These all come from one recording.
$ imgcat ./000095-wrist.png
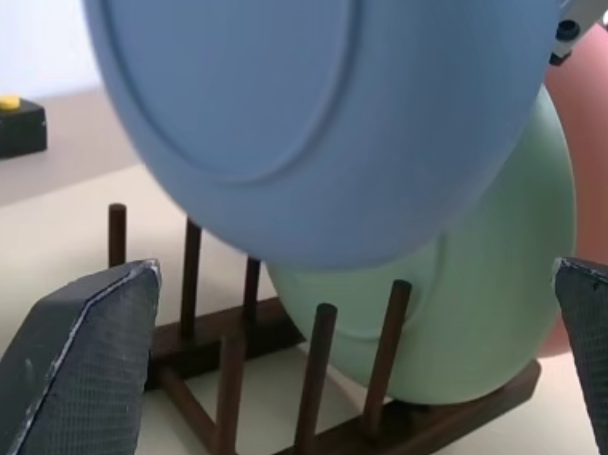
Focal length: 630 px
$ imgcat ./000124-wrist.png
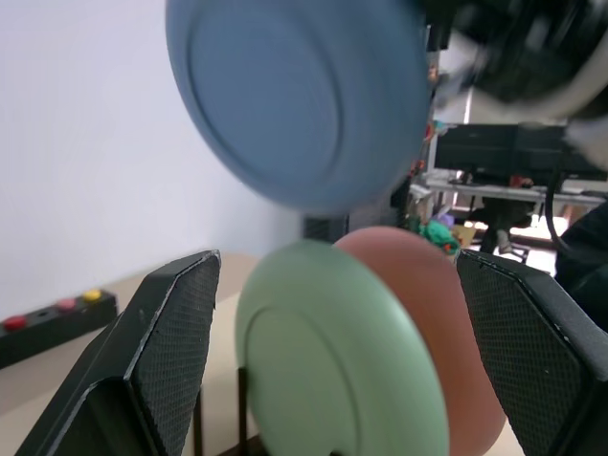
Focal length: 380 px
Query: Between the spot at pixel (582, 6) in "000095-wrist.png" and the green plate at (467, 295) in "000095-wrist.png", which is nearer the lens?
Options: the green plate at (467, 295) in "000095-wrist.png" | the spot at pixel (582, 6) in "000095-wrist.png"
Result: the spot at pixel (582, 6) in "000095-wrist.png"
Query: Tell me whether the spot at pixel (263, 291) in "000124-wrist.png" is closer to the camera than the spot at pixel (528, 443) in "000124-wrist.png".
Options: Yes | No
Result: No
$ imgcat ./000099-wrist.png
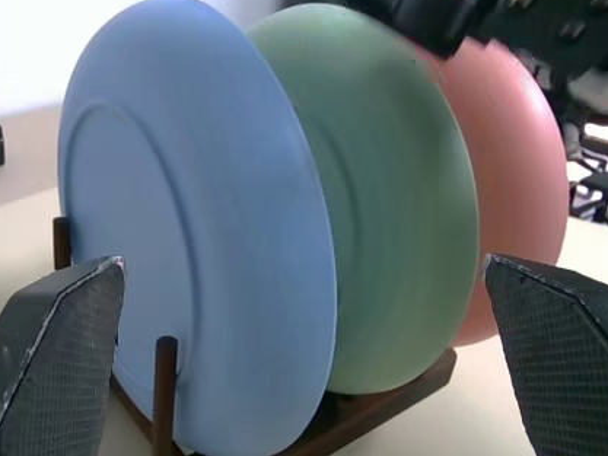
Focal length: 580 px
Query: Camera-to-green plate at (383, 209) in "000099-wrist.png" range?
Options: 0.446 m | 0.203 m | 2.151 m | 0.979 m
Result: 0.203 m
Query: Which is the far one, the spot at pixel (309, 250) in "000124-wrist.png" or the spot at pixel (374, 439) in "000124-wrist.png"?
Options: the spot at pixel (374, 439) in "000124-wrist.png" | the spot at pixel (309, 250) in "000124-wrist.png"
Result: the spot at pixel (309, 250) in "000124-wrist.png"
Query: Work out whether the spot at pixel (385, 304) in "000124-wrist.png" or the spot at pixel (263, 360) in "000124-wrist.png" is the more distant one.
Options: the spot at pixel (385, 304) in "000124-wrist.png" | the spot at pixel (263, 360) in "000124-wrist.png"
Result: the spot at pixel (263, 360) in "000124-wrist.png"
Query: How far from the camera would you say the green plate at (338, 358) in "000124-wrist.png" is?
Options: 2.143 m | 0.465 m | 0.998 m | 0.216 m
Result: 0.216 m
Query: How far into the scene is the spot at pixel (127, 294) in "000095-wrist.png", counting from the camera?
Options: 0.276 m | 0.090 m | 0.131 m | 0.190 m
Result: 0.090 m
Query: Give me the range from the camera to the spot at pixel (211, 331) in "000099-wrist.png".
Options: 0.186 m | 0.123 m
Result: 0.186 m
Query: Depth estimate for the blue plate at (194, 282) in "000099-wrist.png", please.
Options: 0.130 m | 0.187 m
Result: 0.187 m
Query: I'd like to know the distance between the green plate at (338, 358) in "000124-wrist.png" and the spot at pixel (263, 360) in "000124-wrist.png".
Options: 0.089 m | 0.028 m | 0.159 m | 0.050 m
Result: 0.089 m
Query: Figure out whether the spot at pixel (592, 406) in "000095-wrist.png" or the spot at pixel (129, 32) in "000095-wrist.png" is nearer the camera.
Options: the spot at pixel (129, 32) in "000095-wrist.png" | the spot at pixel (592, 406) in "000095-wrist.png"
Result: the spot at pixel (592, 406) in "000095-wrist.png"
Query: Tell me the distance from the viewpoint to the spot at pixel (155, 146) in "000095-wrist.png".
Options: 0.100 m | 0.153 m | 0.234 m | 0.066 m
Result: 0.234 m
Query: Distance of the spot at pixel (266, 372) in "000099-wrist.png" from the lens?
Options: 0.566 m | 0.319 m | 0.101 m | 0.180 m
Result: 0.180 m
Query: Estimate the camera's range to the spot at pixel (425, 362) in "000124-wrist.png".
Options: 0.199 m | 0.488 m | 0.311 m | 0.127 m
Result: 0.199 m
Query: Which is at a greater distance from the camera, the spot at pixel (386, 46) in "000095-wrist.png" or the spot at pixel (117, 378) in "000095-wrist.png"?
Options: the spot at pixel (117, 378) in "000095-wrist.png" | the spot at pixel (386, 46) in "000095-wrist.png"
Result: the spot at pixel (386, 46) in "000095-wrist.png"
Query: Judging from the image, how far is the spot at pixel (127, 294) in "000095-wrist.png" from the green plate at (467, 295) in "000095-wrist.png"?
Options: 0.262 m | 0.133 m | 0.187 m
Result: 0.187 m
